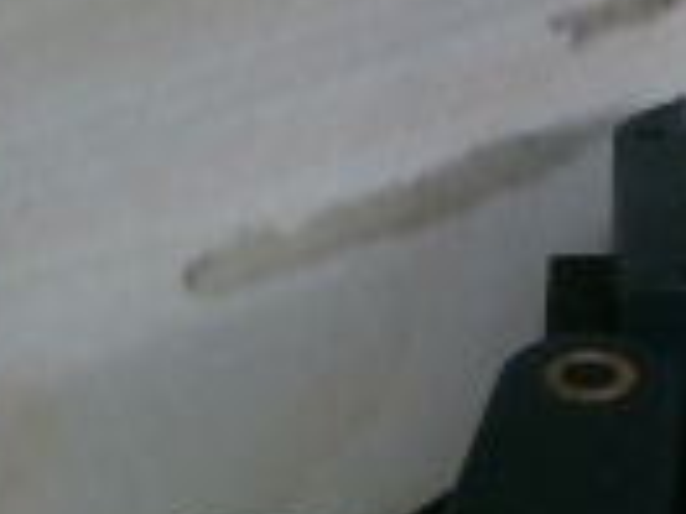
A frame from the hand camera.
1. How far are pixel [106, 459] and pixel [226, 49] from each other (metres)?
0.042
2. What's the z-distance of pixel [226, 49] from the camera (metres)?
0.123
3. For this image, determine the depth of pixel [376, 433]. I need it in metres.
0.113
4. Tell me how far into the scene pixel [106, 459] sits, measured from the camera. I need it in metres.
0.117
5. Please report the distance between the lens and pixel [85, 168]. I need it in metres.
0.124
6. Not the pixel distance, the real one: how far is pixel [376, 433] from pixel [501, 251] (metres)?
0.021
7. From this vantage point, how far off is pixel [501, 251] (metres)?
0.114
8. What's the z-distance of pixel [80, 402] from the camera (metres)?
0.119
